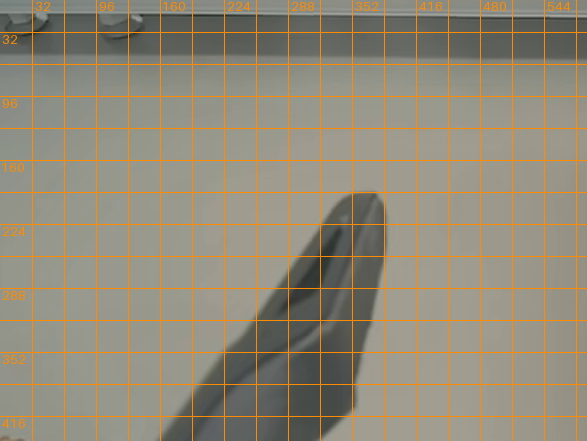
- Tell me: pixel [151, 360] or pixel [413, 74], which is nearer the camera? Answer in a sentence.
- Between pixel [151, 360] and pixel [413, 74], the one that comes first in depth is pixel [151, 360].
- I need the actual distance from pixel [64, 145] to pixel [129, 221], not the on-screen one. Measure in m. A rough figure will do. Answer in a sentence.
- The Euclidean distance from pixel [64, 145] to pixel [129, 221] measures 0.11 m.
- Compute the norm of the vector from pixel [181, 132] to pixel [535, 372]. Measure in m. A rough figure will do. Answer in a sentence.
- The straight-line distance between pixel [181, 132] and pixel [535, 372] is 0.36 m.
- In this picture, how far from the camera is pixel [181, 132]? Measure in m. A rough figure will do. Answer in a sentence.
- The scene depth at pixel [181, 132] is 0.65 m.
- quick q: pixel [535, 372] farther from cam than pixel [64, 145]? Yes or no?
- No
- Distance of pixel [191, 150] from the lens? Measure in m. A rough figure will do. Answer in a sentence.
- Looking through the camera, pixel [191, 150] is about 0.63 m away.
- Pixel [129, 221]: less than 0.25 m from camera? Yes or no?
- No
